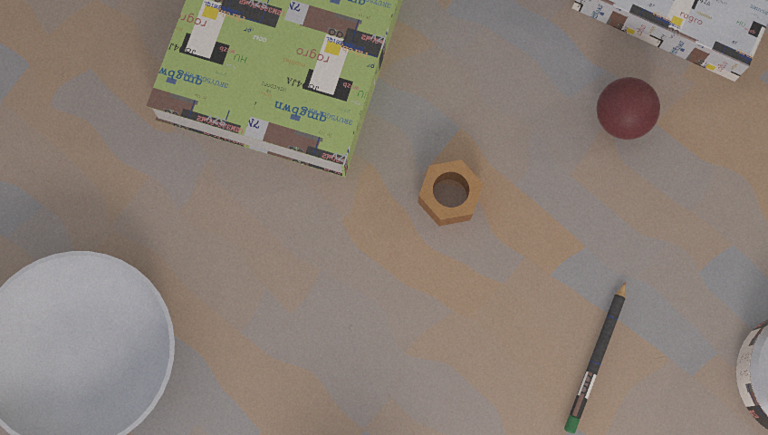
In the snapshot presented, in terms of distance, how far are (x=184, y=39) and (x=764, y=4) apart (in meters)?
0.402

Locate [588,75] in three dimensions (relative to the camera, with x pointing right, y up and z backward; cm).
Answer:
(14.6, 10.1, -74.6)

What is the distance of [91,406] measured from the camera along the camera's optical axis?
2.256 ft

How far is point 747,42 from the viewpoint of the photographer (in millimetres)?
720

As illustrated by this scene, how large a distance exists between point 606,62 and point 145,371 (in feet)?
1.265

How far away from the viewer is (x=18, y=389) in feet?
2.239

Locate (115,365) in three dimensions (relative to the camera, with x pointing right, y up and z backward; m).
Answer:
(-0.178, -0.098, -0.694)

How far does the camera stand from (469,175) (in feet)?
2.322

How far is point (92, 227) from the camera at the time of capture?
2.357ft

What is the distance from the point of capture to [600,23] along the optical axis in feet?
2.477

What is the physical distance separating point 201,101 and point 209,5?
0.229 ft

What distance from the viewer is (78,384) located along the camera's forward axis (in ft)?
2.267

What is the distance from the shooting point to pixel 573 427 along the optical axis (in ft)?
2.245

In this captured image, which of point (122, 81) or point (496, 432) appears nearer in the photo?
point (496, 432)

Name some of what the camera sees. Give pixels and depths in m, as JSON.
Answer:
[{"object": "bowl", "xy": [81, 346], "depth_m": 0.696}, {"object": "ball", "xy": [628, 108], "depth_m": 0.698}]

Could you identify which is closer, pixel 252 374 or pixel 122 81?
pixel 252 374
